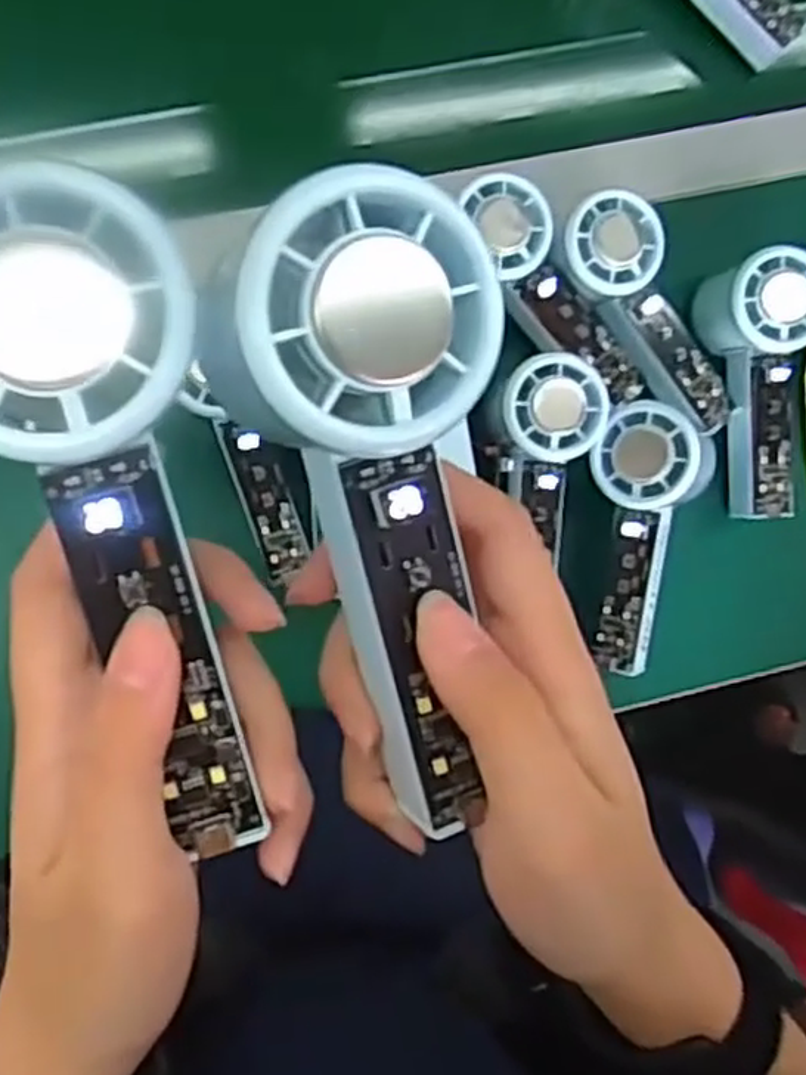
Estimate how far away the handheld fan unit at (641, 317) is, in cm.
54.6
